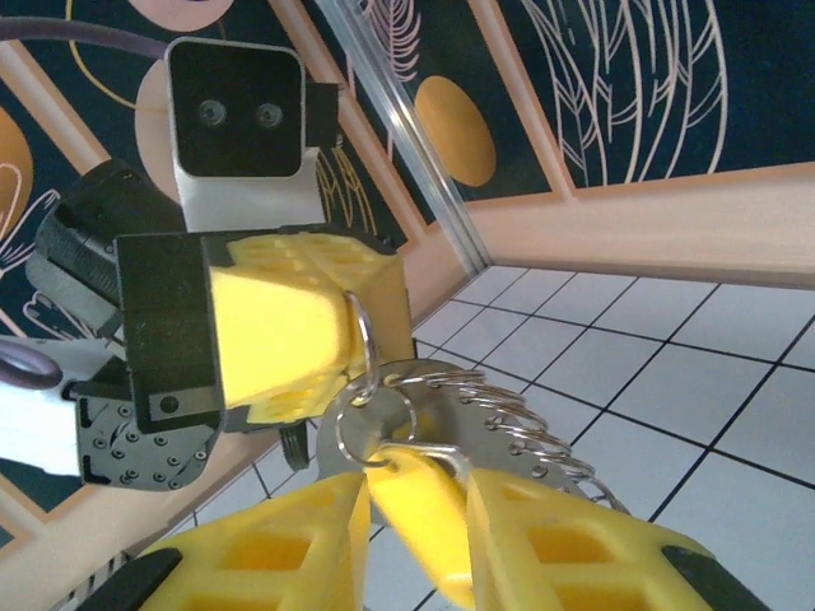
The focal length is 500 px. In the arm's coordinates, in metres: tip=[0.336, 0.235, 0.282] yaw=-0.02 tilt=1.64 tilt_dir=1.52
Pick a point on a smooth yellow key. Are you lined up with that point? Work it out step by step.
Smooth yellow key: at (423, 516)
Going straight down, the gripper lands: below the image
Gap right in the image ≈ -0.007 m
Gap up in the image ≈ 0.013 m
Image right, in the arm's axes = (cos(yaw), sin(yaw)) = (cos(-0.02), sin(-0.02)) = (1.000, -0.020)
Image up, in the arm's axes = (-sin(yaw), cos(yaw)) = (0.020, 1.000)
Move = gap right * image right + gap up * image up = -0.007 * (1.000, -0.020) + 0.013 * (0.020, 1.000) = (-0.007, 0.013) m
New position = tip + move = (0.336, 0.235) + (-0.007, 0.013) = (0.329, 0.248) m
Distance to move = sqrt((-0.007)^2 + 0.013^2) = 0.015 m
Lined up (within 0.02 m)? 0.015 < 0.02, so yes
